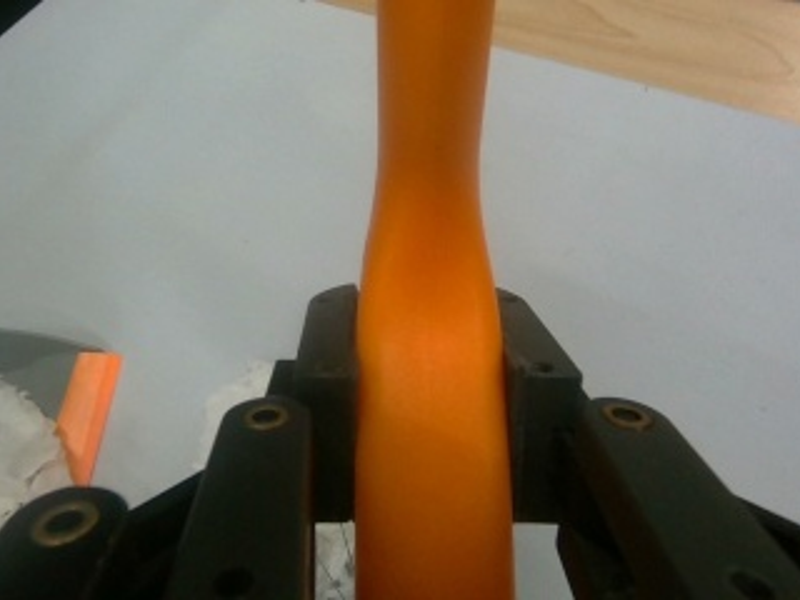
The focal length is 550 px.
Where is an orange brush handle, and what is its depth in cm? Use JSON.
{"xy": [433, 503], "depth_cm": 7.2}
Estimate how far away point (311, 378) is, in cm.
7.7
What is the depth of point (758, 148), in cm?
20.4
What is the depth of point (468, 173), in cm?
10.3
